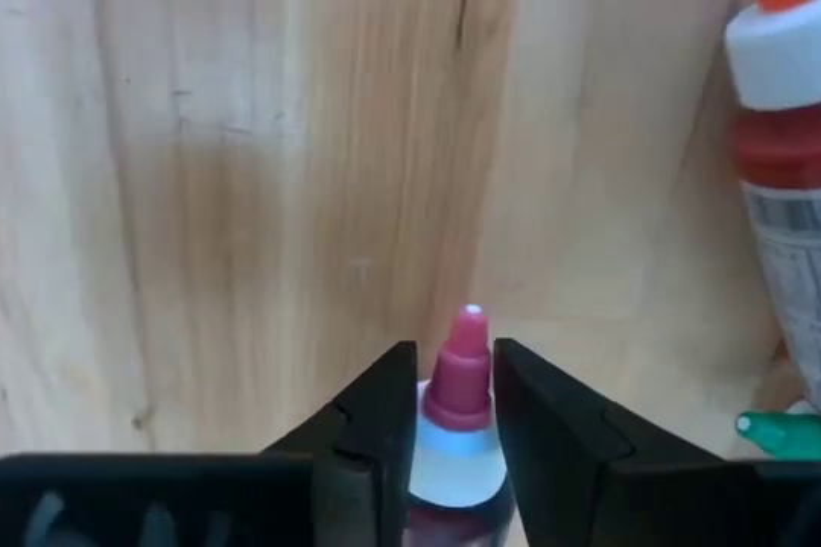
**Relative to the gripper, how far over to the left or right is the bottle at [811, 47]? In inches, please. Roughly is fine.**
right 2 inches

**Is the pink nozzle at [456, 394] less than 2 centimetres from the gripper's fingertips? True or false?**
true

